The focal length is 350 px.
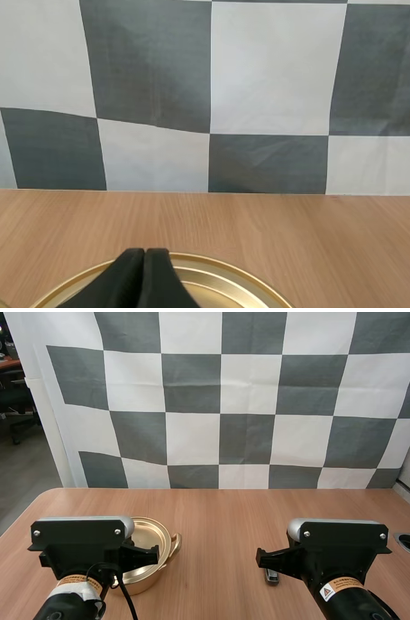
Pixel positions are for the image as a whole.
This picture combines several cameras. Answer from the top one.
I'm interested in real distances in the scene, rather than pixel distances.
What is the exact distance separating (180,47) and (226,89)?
0.255ft

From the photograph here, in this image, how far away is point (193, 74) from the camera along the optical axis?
444mm

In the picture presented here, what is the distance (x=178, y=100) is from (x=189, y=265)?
0.258 metres

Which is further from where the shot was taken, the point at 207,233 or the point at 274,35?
the point at 274,35

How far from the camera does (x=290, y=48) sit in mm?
440

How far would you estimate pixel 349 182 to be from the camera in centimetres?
48.0

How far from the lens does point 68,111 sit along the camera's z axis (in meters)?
0.474

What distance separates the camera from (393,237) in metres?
0.401

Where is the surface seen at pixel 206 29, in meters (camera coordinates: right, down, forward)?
(0.002, -0.151, 0.434)

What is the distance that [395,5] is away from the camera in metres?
0.430

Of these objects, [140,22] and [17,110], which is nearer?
[140,22]

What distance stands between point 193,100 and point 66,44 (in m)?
0.177

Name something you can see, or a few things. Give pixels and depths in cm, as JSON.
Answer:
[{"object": "lid", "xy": [251, 297], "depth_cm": 21.7}]

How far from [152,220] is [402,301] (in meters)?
0.261

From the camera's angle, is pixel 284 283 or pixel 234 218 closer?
pixel 284 283

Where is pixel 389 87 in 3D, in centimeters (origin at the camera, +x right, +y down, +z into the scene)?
(23.0, -8.3, 45.4)

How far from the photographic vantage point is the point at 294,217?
1.395ft

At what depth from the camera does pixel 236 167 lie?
0.470 meters
